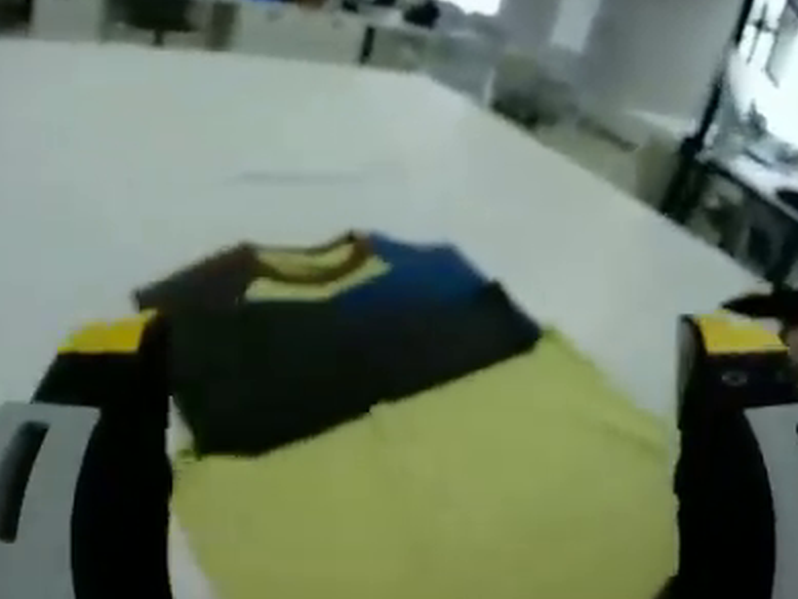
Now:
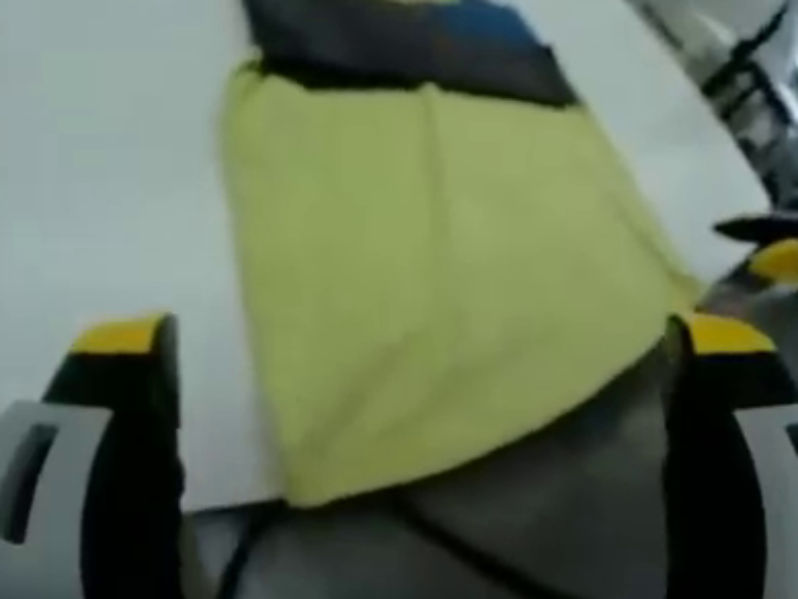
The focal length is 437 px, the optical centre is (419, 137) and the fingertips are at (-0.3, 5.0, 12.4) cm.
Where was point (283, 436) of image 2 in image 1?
out of view
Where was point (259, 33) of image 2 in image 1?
[184, 409]
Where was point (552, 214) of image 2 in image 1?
[546, 483]
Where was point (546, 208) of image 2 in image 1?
[538, 480]
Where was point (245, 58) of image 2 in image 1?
[177, 442]
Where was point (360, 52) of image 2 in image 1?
[295, 397]
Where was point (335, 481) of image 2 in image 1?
out of view
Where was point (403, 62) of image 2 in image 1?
[342, 389]
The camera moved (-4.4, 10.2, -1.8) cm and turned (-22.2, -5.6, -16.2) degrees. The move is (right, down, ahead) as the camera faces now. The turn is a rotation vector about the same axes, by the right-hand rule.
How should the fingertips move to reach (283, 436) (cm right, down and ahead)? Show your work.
Same point in image 1: out of view, so can't triangulate
Estimated depth ~ 13.8 cm
Right of the camera ~ -5.4 cm
Down from the camera ~ 11.9 cm
From the fingertips = (right, down, depth) - fingertips = (-5.4, 11.9, 13.8) - (-0.3, 5.0, 12.4) = (-5.1, 6.9, 1.4) cm
Would the fingertips close on that exact spot? no
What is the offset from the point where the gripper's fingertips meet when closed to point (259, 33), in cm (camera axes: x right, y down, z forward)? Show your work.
Same point in image 1: (184, 409)
Lens distortion: too large to triangulate
Estimated depth ~ 27.5 cm
Right of the camera ~ -10.8 cm
Down from the camera ~ -7.0 cm
From the fingertips = (right, down, depth) - fingertips = (-10.8, -7.0, 27.5) - (-0.3, 5.0, 12.4) = (-10.5, -12.0, 15.1) cm
Would the fingertips close on that exact spot? no
